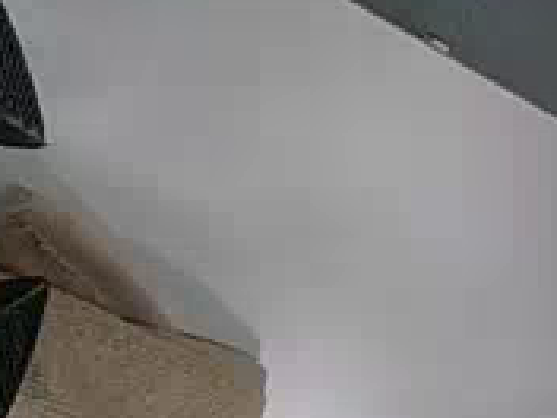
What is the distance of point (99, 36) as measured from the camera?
20.3 centimetres

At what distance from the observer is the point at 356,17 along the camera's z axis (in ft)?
0.71

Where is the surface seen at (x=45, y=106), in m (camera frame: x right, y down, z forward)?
(-0.071, -0.031, 0.209)

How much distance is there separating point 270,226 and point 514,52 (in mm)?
1048

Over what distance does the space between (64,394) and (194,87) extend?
0.11 m

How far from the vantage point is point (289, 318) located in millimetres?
268

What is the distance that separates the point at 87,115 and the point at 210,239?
0.06 m

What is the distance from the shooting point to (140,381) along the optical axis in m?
0.24

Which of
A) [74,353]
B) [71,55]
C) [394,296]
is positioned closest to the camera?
[71,55]

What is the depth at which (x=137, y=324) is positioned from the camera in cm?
24.0

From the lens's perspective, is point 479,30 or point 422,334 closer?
point 422,334

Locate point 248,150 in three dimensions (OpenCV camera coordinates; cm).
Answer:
(-1.0, -2.0, 23.1)

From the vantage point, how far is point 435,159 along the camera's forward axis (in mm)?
249

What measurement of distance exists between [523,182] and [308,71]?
100mm

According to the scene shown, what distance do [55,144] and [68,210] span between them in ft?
0.07

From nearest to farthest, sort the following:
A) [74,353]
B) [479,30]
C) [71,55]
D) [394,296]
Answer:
[71,55]
[74,353]
[394,296]
[479,30]

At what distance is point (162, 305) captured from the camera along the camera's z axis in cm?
25.1

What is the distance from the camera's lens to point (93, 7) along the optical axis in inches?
7.81

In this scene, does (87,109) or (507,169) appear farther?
(507,169)

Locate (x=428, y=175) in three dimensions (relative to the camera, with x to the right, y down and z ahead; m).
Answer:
(0.055, -0.012, 0.252)

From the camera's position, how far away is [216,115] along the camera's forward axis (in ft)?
0.73

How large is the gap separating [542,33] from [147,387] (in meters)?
1.11

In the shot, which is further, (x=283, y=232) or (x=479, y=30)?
(x=479, y=30)
